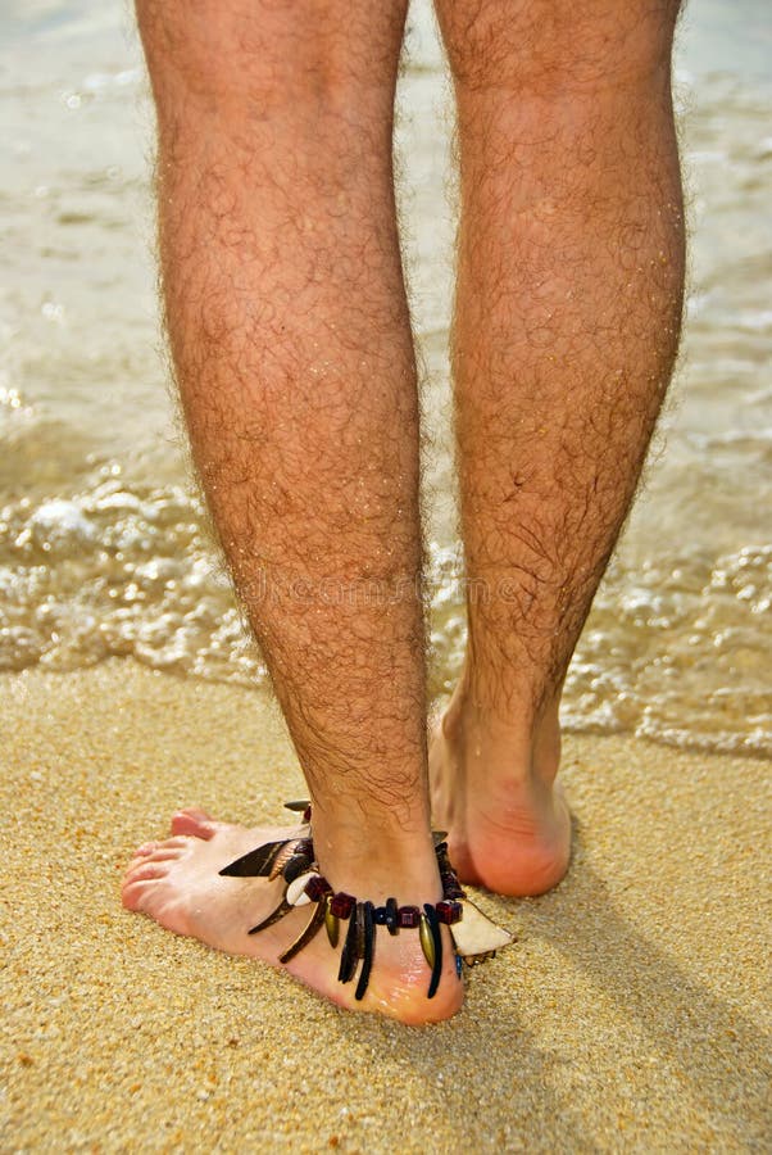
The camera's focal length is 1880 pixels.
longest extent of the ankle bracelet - 6.7 inches
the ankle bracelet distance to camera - 42.3 inches
